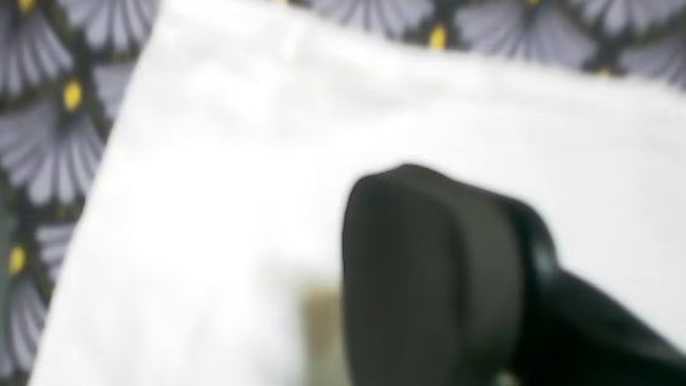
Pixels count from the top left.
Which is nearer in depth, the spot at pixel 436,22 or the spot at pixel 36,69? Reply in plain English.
Should be the spot at pixel 36,69.

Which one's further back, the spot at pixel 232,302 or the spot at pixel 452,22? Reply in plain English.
The spot at pixel 452,22 lies farther out.

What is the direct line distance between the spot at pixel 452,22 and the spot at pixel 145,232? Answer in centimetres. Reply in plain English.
It's about 8.6 cm.

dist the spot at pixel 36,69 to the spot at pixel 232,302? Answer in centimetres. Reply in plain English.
About 7.0 cm apart.

